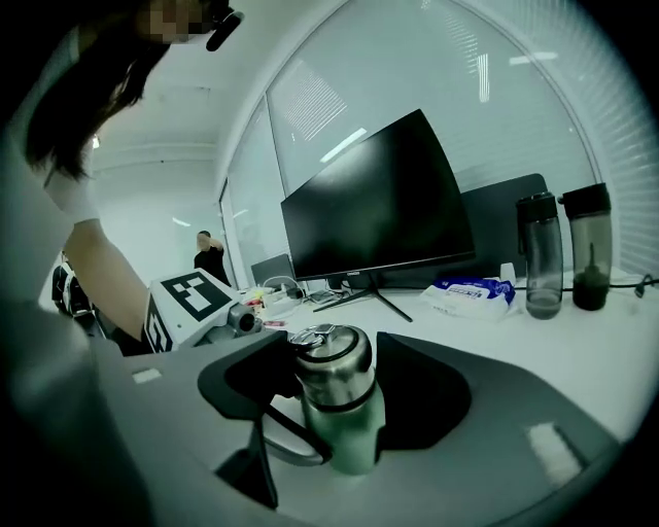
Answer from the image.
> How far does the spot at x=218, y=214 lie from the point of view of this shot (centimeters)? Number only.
237.6
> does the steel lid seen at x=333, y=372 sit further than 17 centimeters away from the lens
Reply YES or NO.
NO
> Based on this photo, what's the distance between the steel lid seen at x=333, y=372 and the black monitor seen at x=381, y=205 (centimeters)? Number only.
37.4
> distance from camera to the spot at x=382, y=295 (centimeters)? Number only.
47.7
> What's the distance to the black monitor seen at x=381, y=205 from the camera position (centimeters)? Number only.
36.6
